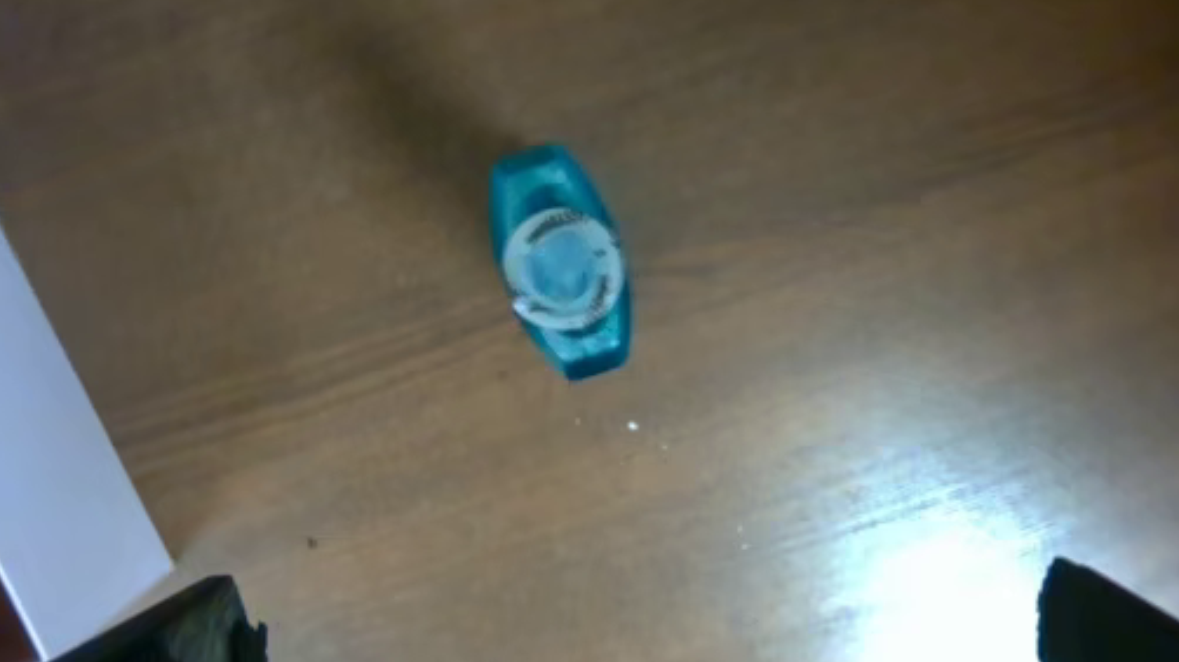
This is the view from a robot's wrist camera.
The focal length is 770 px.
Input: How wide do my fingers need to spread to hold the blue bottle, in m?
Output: 0.031m
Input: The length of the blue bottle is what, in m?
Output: 0.075m
